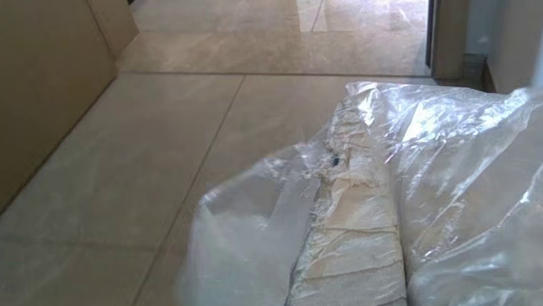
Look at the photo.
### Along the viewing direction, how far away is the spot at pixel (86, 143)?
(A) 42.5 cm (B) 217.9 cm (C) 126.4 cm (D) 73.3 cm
C

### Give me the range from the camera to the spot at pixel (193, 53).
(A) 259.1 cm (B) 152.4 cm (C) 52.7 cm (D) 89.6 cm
B

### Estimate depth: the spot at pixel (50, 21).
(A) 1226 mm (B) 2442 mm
A

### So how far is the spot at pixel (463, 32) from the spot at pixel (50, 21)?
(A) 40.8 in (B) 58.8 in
A

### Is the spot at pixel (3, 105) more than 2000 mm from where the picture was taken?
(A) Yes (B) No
B

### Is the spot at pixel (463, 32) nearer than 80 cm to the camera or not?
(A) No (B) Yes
A

